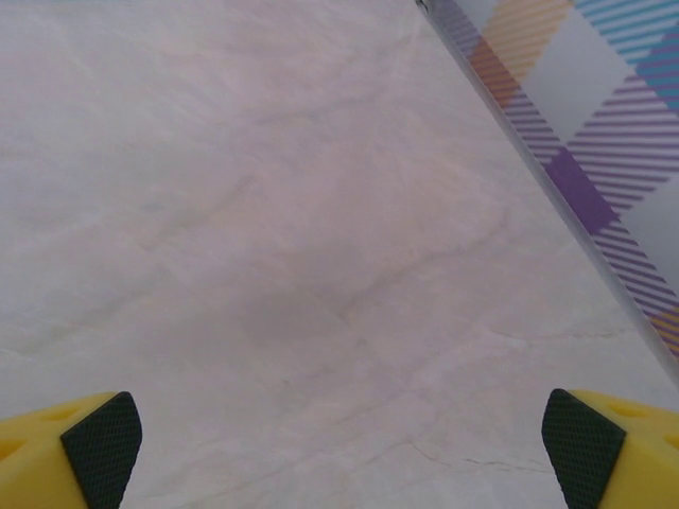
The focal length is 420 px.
Question: From this vantage point, how far off is the surface at x=382, y=396?
Answer: Its depth is about 25.6 centimeters.

Question: which one is more distant the surface at x=320, y=304 or the surface at x=438, y=480
Answer: That would be the surface at x=320, y=304.

Question: Which is nearer in depth, the surface at x=613, y=384 or the surface at x=522, y=249?
Answer: The surface at x=613, y=384 sits closer.

Question: What's the distance from my viewpoint to the surface at x=265, y=229?
Answer: Roughly 30.0 centimeters.

